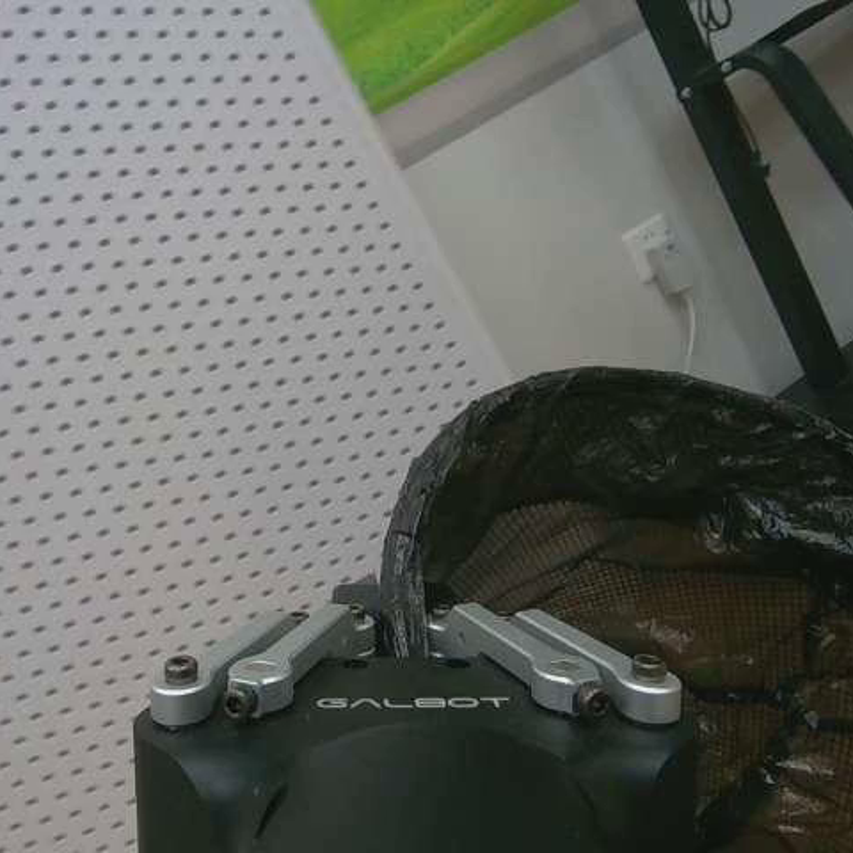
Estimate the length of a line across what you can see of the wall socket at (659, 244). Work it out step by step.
Real size ≈ 7.1 cm
Endpoints: (632, 259), (675, 237)
Apparent size = √((675 - 632)² + (259 - 237)²) = 48 px
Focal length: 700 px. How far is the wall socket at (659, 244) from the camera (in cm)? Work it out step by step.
Distance from the camera = focal length · real size / apparent size = 700 · 7.1 / 48 = 103.5 cm
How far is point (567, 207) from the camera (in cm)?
106.7
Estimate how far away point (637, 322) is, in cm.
110.7
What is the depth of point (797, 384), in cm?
110.9
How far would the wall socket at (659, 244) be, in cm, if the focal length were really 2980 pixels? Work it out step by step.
Distance from the camera = focal length · real size / apparent size = 2980 · 7.1 / 48 = 440.8 cm
